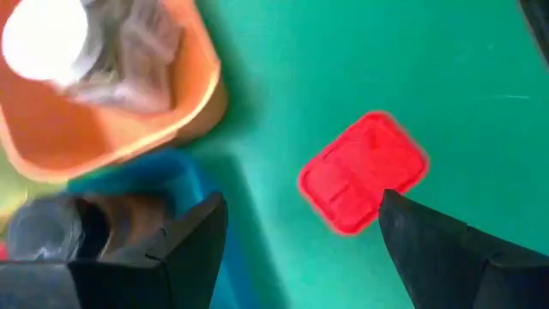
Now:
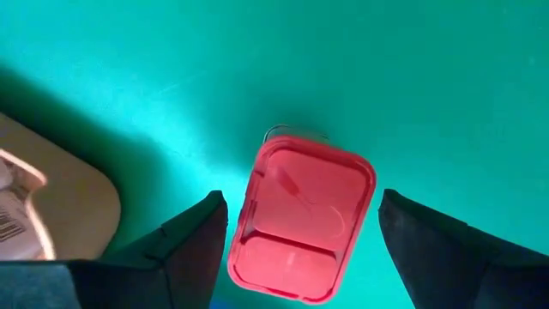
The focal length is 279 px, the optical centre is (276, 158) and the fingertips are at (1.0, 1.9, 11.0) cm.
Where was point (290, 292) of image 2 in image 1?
[330, 210]
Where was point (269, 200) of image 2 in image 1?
[352, 146]
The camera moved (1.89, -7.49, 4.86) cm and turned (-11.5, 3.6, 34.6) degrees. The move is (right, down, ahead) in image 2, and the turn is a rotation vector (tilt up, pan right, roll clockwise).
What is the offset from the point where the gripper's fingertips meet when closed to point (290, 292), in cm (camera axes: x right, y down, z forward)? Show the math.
In image 1: (330, 210)
Lens distortion: small
Without the rotation = (330, 210) rotated by (11.5, -3.6, -34.6) degrees = (316, 123)
Shift in y = 123 - 292 = -169 px
Pixels from centre = 123 - 158 = -35 px
Depth = (focal length * move down - pixels from centre * move ahead) / shift = (279 * (-7.49) - (-35) * 4.86) / (-169) = (-2089.71 - (-170.1)) / (-169) = -1919.61 / (-169) = 11.4 cm
Right of the camera = (x - centre x) * depth / focal length = (290 - 276) * 11.4 / 279 = 0.6 cm
Down from the camera = (y - centre y) * depth / focal length = (292 - 158) * 11.4 / 279 = 5.5 cm
Offset = (right, down, depth) - fingertips = (0.6, 5.5, 11.4) - (1.0, 1.9, 11.0) = (-0.4, 3.6, 0.4) cm
Would the fingertips close on that exact spot? no
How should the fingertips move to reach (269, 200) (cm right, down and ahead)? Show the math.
In image 1: (352, 146)
Lens distortion: small
Without the rotation = (352, 146) rotated by (11.5, -3.6, -34.6) degrees = (300, 55)
Shift in y = 55 - 200 = -145 px
Pixels from centre = 55 - 158 = -103 px
Depth = (focal length * move down - pixels from centre * move ahead) / shift = (279 * (-7.49) - (-103) * 4.86) / (-145) = (-2089.71 - (-500.58)) / (-145) = -1589.13 / (-145) = 11.0 cm
Right of the camera = (x - centre x) * depth / focal length = (269 - 276) * 11.0 / 279 = -0.3 cm
Down from the camera = (y - centre y) * depth / focal length = (200 - 158) * 11.0 / 279 = 1.7 cm
Offset = (right, down, depth) - fingertips = (-0.3, 1.7, 11.0) - (1.0, 1.9, 11.0) = (-1.3, -0.2, 0.0) cm
Would the fingertips close on that exact spot? yes
